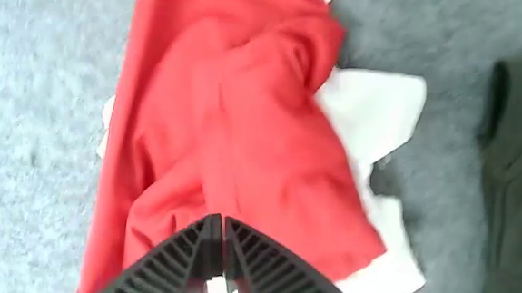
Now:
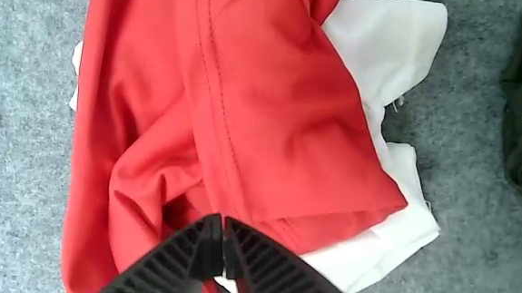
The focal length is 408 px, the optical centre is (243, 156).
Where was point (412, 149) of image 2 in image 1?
[399, 202]
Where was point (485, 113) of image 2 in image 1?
[464, 172]
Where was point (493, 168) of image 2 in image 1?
[474, 221]
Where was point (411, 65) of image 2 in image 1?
[395, 129]
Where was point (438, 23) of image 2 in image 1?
[418, 94]
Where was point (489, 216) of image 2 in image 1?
[472, 266]
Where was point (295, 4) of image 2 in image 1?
[291, 78]
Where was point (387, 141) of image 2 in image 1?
[375, 194]
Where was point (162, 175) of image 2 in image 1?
[172, 215]
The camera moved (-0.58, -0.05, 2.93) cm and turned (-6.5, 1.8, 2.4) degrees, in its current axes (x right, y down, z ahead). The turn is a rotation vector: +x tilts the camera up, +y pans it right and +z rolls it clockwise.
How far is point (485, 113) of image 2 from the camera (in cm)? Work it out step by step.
Match in image 1: (464, 172)
Lens distortion: small
Corrected for the turn = (464, 172) rotated by (6.5, -1.8, -2.4) degrees = (448, 117)
Parallax in x = 448 - 485 = -37 px
Pixels from centre = 448 - 243 = 205 px
Depth = (focal length × move right - pixels from centre × move ahead) / parallax = (408 × (-0.58) - 205 × 2.93) / (-37) = (-236.64 - 600.65) / (-37) = -837.29 / (-37) = 22.6 cm
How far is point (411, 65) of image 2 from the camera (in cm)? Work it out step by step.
Match in image 1: (395, 129)
Lens distortion: small
Corrected for the turn = (395, 129) rotated by (6.5, -1.8, -2.4) degrees = (380, 76)
Parallax in x = 380 - 411 = -31 px
Pixels from centre = 380 - 243 = 137 px
Depth = (focal length × move right - pixels from centre × move ahead) / parallax = (408 × (-0.58) - 137 × 2.93) / (-31) = (-236.64 - 401.41) / (-31) = -638.05 / (-31) = 20.6 cm
